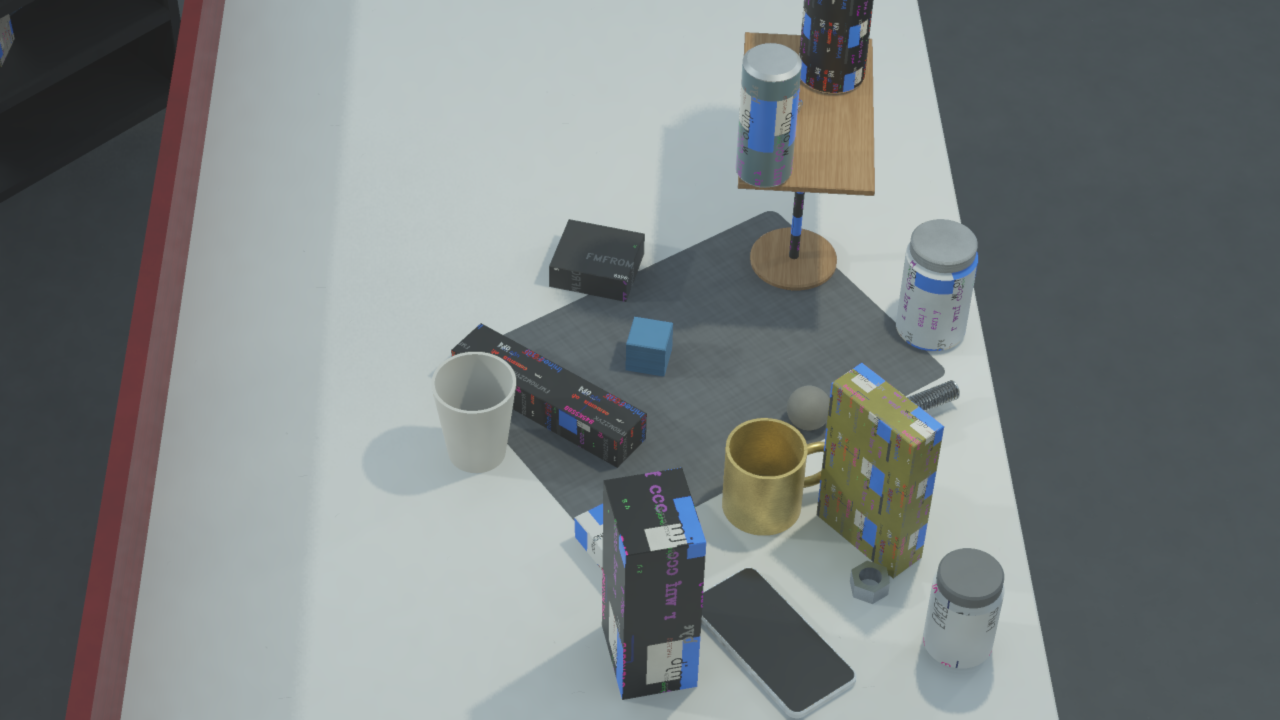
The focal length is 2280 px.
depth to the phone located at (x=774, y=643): 2.00 metres
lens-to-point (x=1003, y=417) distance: 3.16 metres
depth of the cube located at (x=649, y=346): 2.20 metres
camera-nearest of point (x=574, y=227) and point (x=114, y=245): point (x=574, y=227)
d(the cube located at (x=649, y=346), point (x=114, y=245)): 1.41 metres
